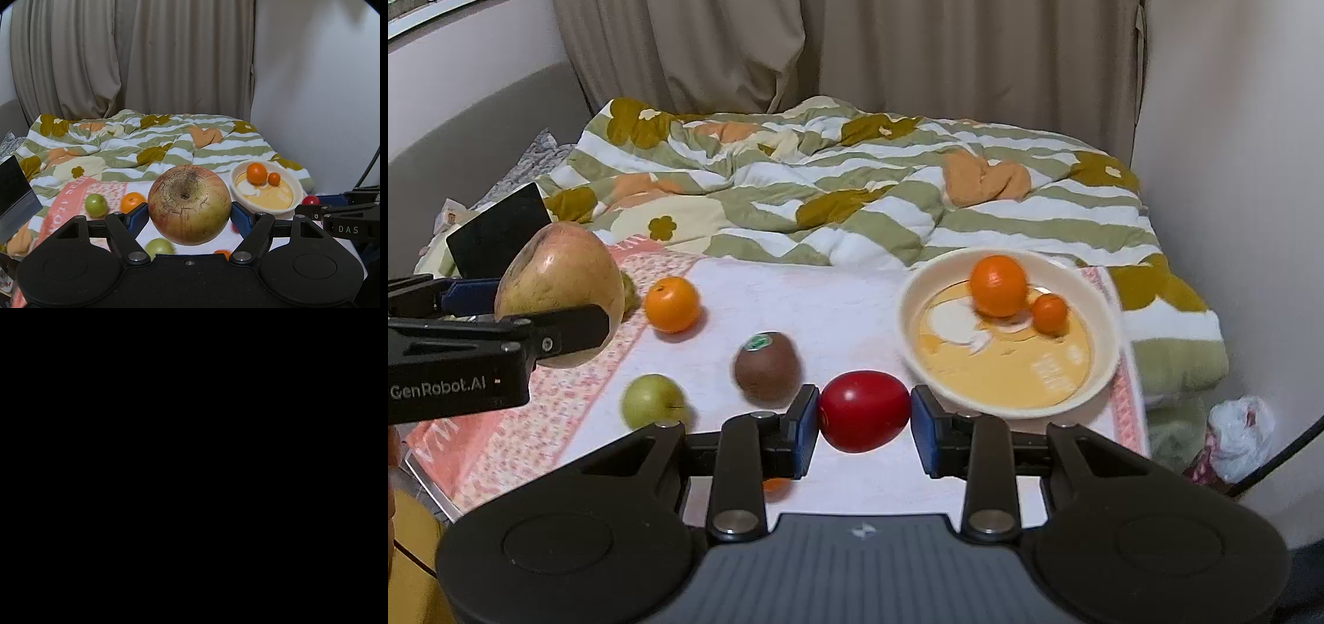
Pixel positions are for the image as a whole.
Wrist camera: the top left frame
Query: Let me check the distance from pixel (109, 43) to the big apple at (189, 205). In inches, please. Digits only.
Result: 53.9
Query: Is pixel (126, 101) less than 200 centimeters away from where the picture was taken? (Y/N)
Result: Y
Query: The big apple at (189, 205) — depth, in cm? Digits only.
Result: 12.4
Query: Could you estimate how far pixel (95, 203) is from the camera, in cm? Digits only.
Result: 32.9
